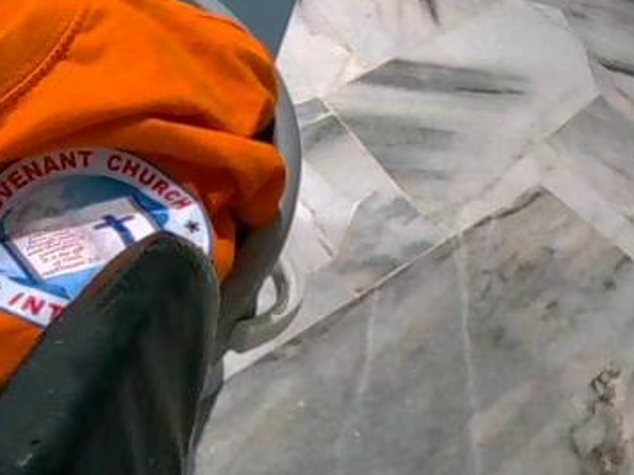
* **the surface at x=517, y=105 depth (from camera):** 131.1 cm
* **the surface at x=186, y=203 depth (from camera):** 26.7 cm
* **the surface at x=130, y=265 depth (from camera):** 8.6 cm
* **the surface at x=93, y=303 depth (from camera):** 7.8 cm
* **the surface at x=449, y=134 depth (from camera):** 123.3 cm
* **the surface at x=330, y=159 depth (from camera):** 114.7 cm
